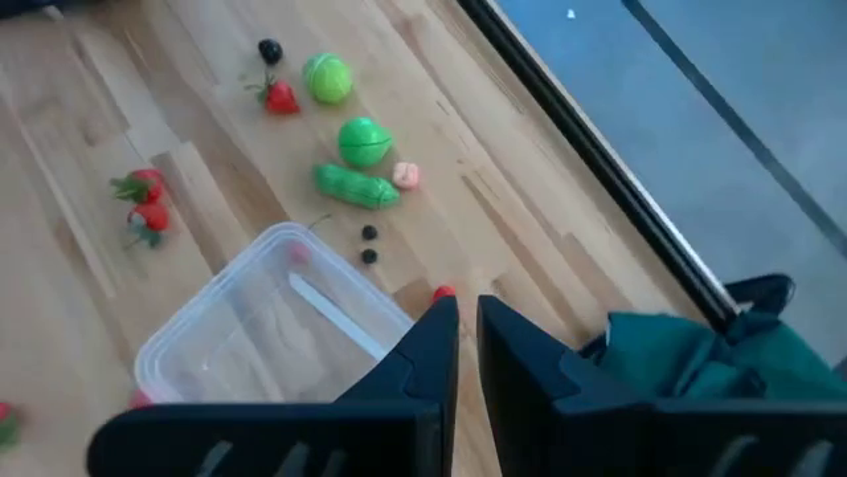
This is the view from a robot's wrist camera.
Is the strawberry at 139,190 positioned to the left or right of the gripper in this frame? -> Left.
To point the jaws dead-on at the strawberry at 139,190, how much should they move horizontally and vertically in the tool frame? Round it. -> Left by 0.28 meters, down by 0.04 meters.
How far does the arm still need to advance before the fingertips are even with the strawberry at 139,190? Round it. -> Roughly 0.29 meters.
